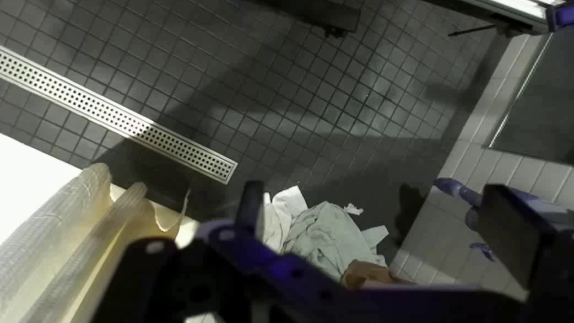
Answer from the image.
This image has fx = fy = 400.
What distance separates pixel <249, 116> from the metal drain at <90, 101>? 46.1 cm
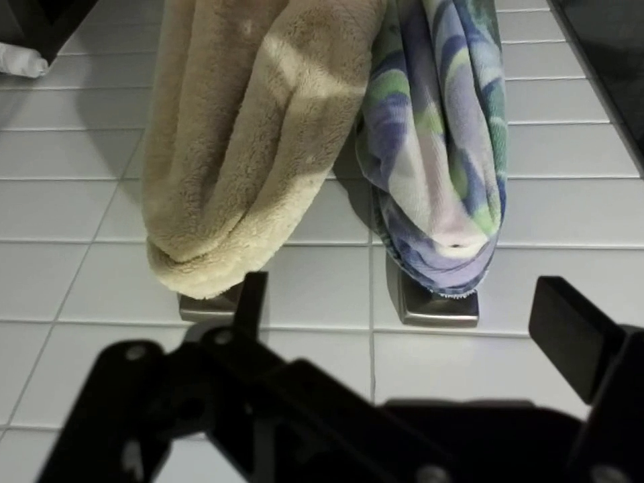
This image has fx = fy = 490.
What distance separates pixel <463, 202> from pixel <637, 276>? 16.6 cm
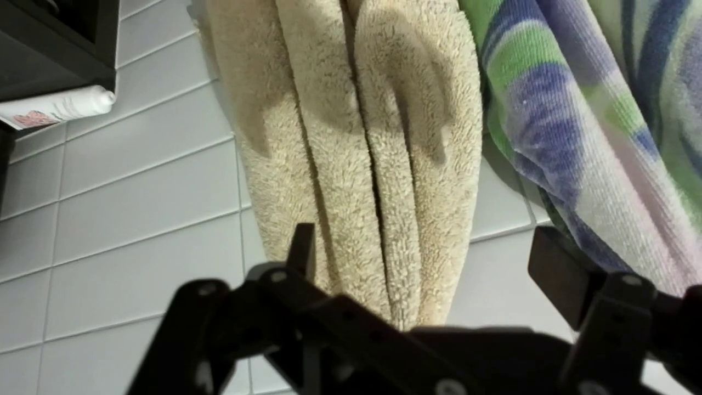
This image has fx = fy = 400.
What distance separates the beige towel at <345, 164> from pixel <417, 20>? 8.7 cm
